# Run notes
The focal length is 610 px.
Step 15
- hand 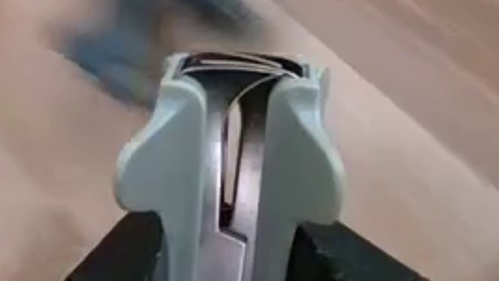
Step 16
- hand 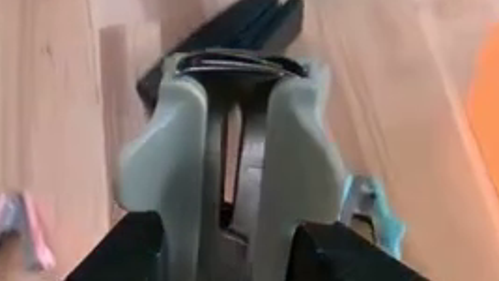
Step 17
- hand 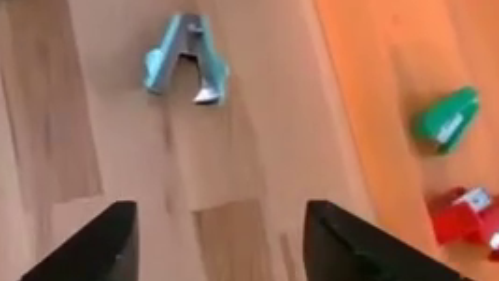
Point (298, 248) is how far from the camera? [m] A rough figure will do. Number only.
0.34
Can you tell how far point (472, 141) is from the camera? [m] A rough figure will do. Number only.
0.37
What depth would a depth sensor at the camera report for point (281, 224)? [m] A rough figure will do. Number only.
0.34
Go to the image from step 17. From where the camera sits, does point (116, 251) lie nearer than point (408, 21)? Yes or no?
yes
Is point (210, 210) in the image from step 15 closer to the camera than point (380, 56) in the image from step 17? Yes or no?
yes
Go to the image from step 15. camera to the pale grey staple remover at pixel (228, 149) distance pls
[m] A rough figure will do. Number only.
0.10
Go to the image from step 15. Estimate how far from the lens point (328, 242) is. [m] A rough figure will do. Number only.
0.09
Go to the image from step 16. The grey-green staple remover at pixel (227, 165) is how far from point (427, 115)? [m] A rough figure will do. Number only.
0.33
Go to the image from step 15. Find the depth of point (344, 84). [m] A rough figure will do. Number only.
0.17
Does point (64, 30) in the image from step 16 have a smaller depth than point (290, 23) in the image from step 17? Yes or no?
no
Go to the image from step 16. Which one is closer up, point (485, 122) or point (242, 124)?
point (242, 124)
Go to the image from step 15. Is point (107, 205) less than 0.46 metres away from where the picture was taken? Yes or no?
yes
